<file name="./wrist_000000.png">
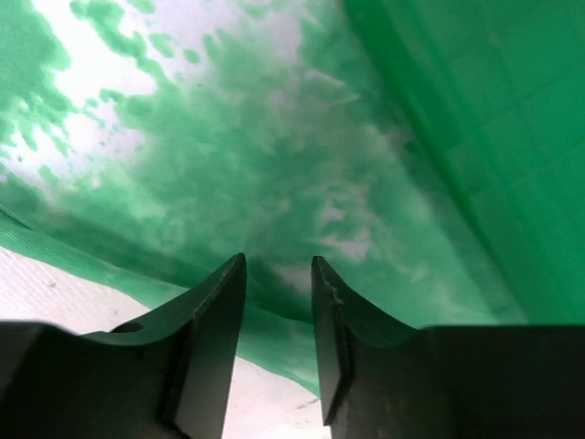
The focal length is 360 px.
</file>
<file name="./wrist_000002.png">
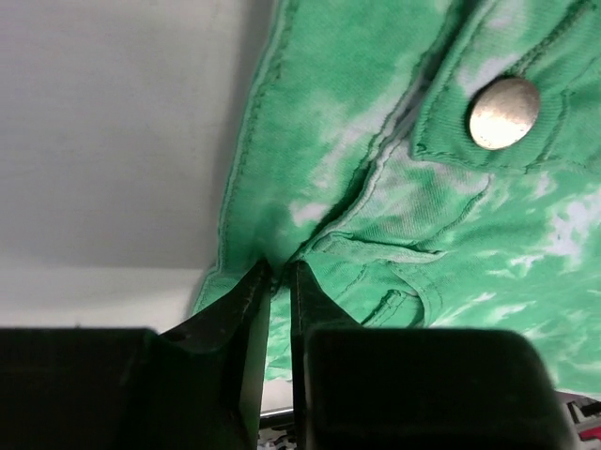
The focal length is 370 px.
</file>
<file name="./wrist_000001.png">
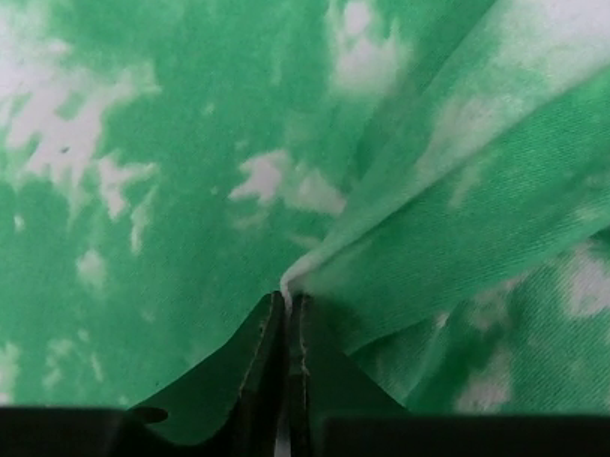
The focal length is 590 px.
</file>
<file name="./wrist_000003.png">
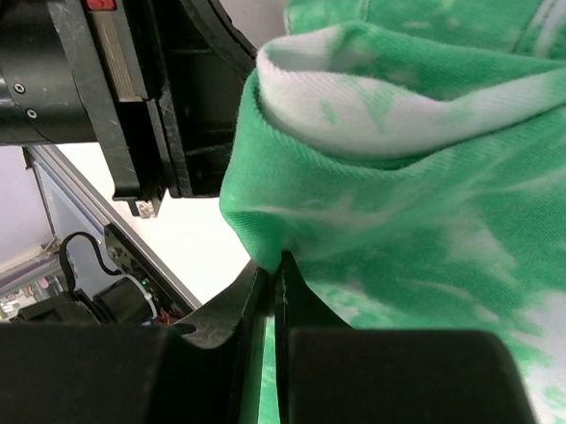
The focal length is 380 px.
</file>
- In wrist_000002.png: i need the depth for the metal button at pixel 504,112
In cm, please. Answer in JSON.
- {"result_cm": 12}
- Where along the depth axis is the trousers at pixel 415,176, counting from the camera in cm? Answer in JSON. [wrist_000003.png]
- {"result_cm": 10}
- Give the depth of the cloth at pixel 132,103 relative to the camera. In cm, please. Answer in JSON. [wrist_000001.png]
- {"result_cm": 17}
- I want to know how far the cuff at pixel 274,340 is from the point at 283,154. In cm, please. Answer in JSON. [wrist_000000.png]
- {"result_cm": 9}
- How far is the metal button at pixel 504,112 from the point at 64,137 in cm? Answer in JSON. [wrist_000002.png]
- {"result_cm": 13}
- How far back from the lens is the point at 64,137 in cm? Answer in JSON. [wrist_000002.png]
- {"result_cm": 9}
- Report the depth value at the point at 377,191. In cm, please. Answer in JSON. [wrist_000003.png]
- {"result_cm": 11}
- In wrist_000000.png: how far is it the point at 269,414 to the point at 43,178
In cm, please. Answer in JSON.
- {"result_cm": 16}
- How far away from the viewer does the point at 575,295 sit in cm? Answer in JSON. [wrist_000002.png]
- {"result_cm": 22}
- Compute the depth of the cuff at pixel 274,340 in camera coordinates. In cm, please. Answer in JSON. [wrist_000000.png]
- {"result_cm": 17}
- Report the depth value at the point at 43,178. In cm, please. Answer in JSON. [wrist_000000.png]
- {"result_cm": 14}
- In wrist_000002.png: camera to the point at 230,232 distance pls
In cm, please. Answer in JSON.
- {"result_cm": 13}
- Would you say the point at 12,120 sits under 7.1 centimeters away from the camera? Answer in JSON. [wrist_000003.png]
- {"result": false}
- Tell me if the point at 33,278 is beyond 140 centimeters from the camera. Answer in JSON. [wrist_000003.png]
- {"result": false}
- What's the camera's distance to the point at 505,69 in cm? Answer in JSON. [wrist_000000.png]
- {"result_cm": 13}
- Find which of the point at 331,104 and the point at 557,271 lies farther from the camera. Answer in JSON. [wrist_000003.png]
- {"result": "point at 557,271"}
